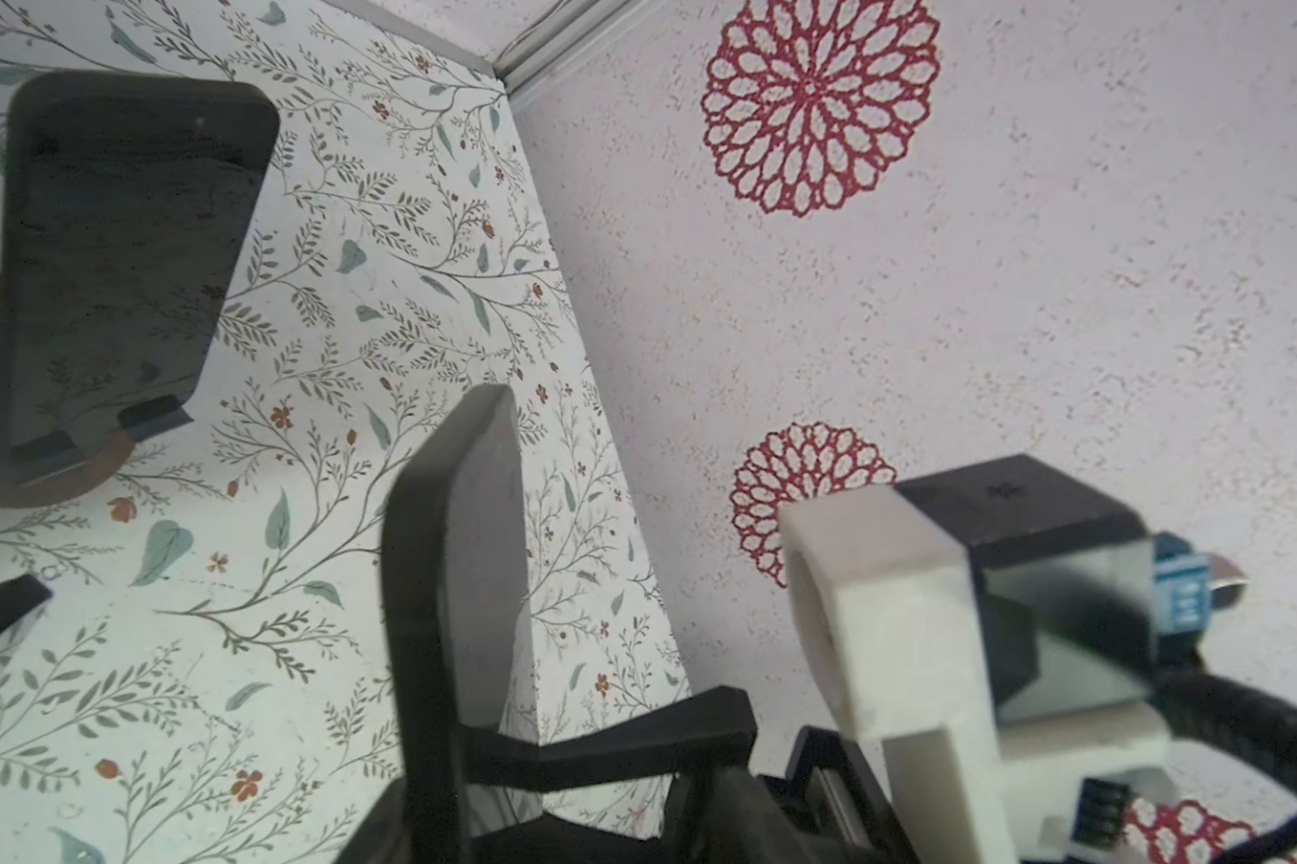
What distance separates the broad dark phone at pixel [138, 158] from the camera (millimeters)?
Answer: 175
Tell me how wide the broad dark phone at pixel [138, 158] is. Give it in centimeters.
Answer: 7.0
